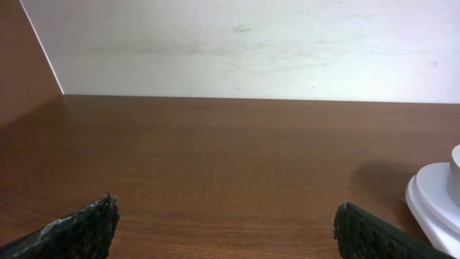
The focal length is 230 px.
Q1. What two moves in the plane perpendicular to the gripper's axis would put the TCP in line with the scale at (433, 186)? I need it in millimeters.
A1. 247 millimeters right / 113 millimeters down.

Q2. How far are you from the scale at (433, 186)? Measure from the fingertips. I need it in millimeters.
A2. 311 millimeters.

